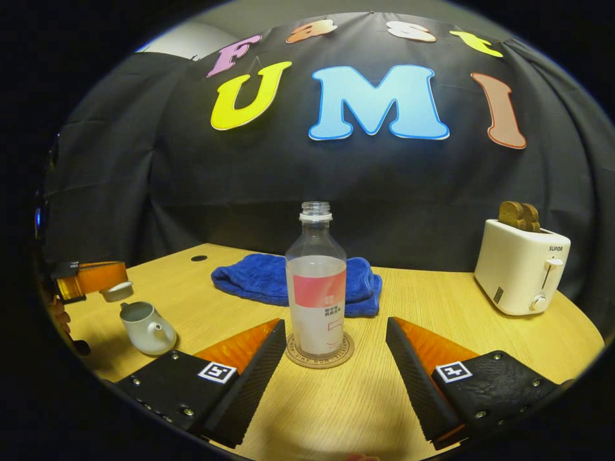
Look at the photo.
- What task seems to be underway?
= The gripper seems to be placing a bottle on a coaster or about to grasp it.
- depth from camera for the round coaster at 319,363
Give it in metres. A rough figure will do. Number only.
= 0.20
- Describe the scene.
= A gripper with orange and black fingers faces an open clear bottle on a round coaster, on a light wooden table. A blue towel lies behind the bottle, with a small pitcher to the left and a white toaster holding bread to the right. Colorful letters hang on a black curtain in the background.
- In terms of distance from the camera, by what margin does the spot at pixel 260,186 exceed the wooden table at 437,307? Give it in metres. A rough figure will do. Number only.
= 0.32
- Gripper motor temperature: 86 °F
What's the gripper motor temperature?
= 86 °F
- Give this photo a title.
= Gripper Facing a Bottle on a Coaster
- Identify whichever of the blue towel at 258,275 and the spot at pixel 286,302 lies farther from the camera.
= blue towel at 258,275
